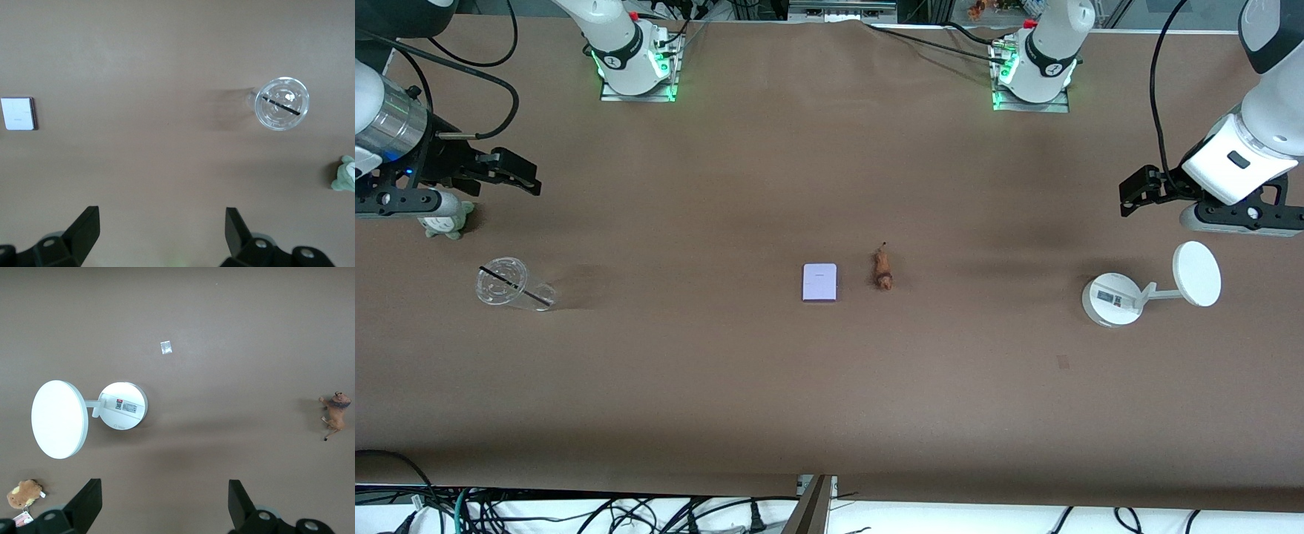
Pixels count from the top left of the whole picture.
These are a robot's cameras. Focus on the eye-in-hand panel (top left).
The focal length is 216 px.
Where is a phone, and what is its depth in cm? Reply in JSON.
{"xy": [17, 114], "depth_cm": 55.9}
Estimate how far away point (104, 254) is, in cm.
66.7
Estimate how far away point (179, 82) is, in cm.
53.3
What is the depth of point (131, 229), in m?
0.640
